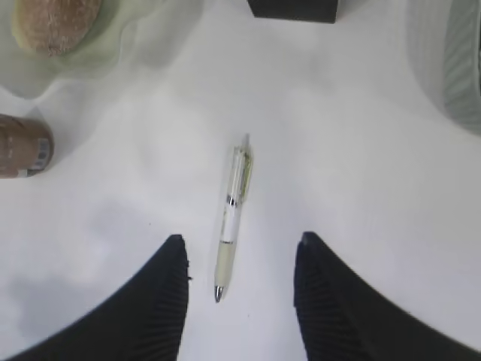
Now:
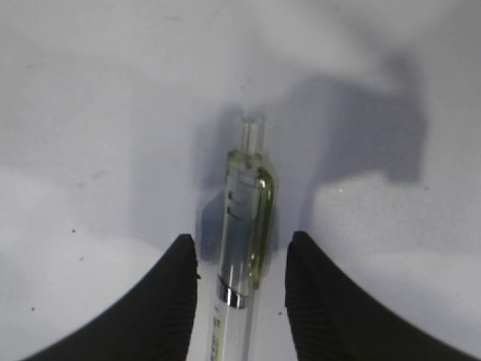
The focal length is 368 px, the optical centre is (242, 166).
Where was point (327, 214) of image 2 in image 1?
[270, 174]
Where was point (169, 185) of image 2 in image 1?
[213, 159]
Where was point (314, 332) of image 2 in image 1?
on the gripper
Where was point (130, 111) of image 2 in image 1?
[203, 131]
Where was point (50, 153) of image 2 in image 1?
[174, 145]
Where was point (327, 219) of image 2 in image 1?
[270, 176]
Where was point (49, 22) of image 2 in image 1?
[183, 102]
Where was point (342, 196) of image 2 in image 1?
[276, 166]
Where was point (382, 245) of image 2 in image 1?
[291, 188]
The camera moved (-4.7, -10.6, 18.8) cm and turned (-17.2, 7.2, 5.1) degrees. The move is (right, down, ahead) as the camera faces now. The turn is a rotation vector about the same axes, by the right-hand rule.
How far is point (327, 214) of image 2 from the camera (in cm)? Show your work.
Same point in image 1: (270, 174)
Lens distortion: small
Without the rotation = (270, 174) rotated by (17.2, -7.2, -5.1) degrees = (219, 60)
Shift in y = 60 − 214 = -154 px
Pixels from centre = 60 − 166 = -106 px
Depth = (focal length × move down − pixels from centre × move ahead) ÷ shift = (368 × (-10.6) − (-106) × 18.8) ÷ (-154) = (-3900.8 − (-1992.8)) ÷ (-154) = -1908 ÷ (-154) = 12.4 cm
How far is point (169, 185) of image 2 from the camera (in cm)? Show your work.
Same point in image 1: (213, 159)
Lens distortion: small
Without the rotation = (213, 159) rotated by (17.2, -7.2, -5.1) degrees = (157, 48)
Shift in y = 48 − 185 = -137 px
Pixels from centre = 48 − 166 = -118 px
Depth = (focal length × move down − pixels from centre × move ahead) ÷ shift = (368 × (-10.6) − (-118) × 18.8) ÷ (-137) = (-3900.8 − (-2218.4)) ÷ (-137) = -1682.4 ÷ (-137) = 12.3 cm
